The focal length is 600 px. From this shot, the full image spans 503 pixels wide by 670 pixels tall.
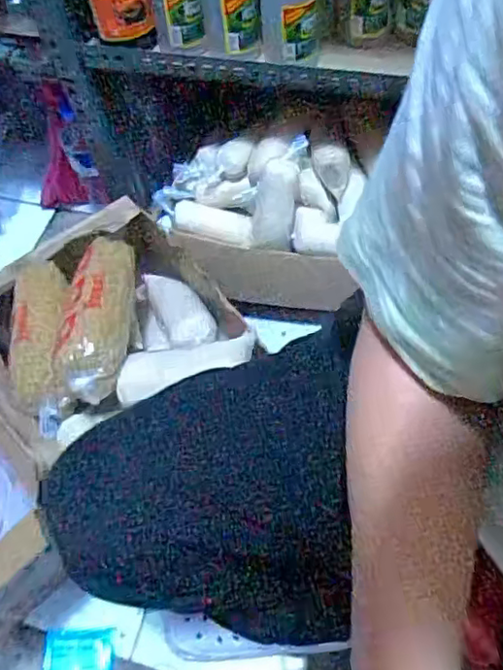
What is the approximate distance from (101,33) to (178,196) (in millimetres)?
250

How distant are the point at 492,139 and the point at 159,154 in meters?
0.728

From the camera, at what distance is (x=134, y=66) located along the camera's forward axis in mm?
686

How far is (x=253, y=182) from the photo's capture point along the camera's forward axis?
0.783 meters

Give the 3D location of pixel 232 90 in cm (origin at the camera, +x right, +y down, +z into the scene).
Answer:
(-2.3, -30.7, 69.9)

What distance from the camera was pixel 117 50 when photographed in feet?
2.203

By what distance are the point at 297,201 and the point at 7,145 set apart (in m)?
0.559

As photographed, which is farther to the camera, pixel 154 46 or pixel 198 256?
pixel 198 256

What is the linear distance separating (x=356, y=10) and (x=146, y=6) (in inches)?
9.27

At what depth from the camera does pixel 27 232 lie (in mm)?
1098

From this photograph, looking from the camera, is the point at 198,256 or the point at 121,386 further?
the point at 198,256

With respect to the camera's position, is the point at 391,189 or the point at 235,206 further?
the point at 235,206

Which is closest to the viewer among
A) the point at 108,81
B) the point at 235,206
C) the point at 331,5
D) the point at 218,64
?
the point at 331,5

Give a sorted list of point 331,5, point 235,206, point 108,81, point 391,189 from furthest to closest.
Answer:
point 235,206 > point 108,81 > point 331,5 > point 391,189

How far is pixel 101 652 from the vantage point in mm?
773

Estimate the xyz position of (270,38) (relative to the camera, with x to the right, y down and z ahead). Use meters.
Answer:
(0.023, -0.344, 0.637)

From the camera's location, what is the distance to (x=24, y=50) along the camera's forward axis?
0.733 metres

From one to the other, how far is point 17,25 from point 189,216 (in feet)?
1.077

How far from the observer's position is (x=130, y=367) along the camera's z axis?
69.4 cm

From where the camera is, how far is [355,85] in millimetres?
625

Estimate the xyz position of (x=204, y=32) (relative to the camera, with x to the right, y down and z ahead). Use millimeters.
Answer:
(-54, -357, 647)

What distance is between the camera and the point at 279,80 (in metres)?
0.661

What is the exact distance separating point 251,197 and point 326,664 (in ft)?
1.878
